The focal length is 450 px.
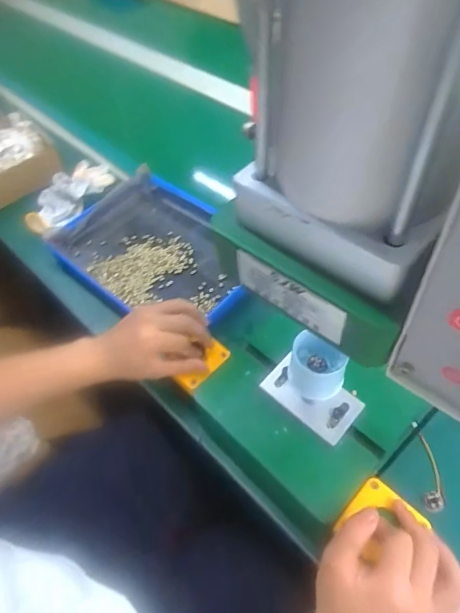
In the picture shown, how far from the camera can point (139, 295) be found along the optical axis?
67.7cm

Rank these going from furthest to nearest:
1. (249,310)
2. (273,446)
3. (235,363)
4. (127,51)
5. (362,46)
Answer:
1. (127,51)
2. (249,310)
3. (235,363)
4. (273,446)
5. (362,46)

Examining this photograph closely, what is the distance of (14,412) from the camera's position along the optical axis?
0.54 metres

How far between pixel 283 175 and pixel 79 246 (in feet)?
1.94

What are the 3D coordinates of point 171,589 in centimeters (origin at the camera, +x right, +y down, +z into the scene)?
(-8.0, 37.9, 63.8)

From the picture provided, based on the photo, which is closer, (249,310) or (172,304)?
(172,304)

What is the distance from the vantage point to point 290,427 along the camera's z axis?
1.621ft

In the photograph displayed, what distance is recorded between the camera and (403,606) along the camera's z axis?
0.39 metres

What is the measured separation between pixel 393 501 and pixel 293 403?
0.423 feet

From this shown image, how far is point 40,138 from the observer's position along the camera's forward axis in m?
0.85

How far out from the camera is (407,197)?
8.07 inches

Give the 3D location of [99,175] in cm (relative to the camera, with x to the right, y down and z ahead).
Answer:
(-26.1, -26.3, 86.1)

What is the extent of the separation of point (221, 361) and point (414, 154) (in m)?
0.40

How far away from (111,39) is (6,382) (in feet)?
3.93

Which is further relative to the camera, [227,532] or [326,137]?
[227,532]

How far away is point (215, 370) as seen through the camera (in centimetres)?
54.6

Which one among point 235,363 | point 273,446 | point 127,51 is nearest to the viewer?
point 273,446

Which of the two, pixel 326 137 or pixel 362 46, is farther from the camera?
pixel 326 137

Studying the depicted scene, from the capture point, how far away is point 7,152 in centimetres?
80.4

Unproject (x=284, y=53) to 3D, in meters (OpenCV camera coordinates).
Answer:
(0.026, -0.121, 0.203)

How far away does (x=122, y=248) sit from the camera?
0.74 m

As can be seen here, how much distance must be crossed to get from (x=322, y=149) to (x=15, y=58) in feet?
4.25

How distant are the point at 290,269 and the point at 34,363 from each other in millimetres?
392
